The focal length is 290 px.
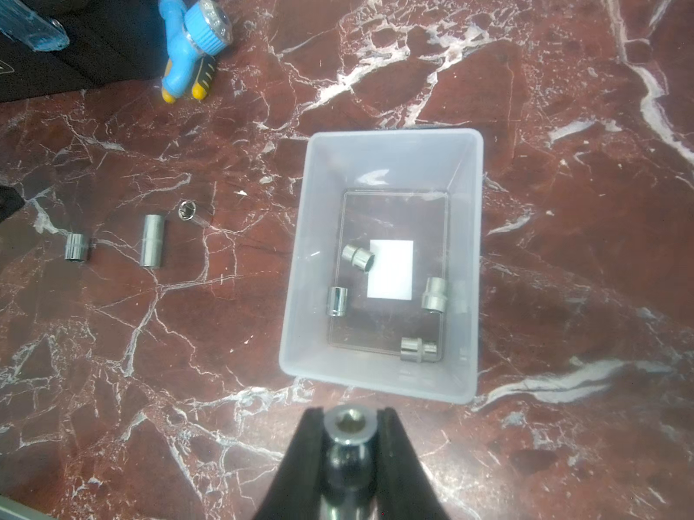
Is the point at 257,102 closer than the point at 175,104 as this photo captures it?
Yes

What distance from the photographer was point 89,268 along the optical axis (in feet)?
1.007

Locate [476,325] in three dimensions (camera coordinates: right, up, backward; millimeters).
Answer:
(68, -32, -155)

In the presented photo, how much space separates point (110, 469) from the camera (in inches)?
10.36

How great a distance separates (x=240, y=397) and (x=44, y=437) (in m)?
0.210

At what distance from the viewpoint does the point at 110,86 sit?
1.141 feet

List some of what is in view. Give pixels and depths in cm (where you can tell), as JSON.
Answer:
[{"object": "box", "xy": [392, 134]}, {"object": "socket", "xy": [348, 426], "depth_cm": 8.0}]

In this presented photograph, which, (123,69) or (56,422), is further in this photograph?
(123,69)

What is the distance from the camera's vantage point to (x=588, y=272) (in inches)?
8.36

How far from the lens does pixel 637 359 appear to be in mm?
198

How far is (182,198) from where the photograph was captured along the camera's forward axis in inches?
11.72

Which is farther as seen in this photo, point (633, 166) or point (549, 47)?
point (549, 47)

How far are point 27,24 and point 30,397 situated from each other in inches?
12.83

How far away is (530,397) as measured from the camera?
207mm

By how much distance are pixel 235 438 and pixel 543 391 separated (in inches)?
9.42

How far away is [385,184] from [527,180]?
11.2cm

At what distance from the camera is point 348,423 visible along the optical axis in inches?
3.18

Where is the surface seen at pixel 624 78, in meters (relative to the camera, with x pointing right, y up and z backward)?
(0.220, 0.134, -0.230)
